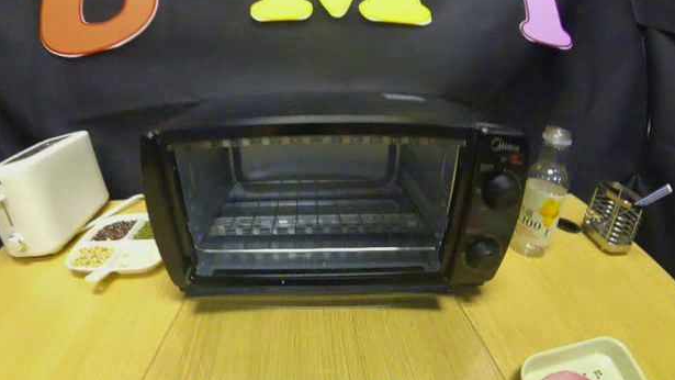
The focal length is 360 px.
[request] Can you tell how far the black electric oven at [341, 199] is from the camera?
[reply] about 43.5 centimetres
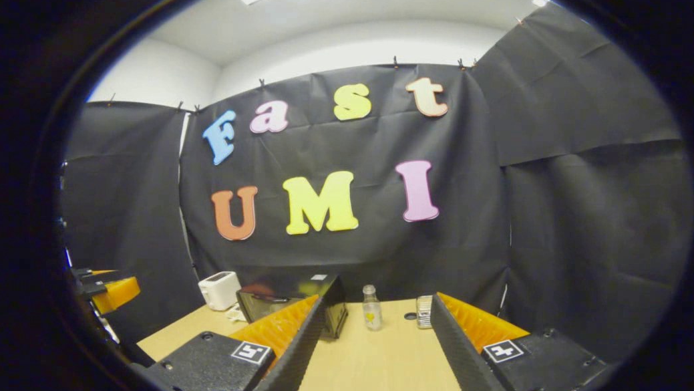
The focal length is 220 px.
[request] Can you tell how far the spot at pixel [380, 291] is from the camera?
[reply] about 90.1 centimetres
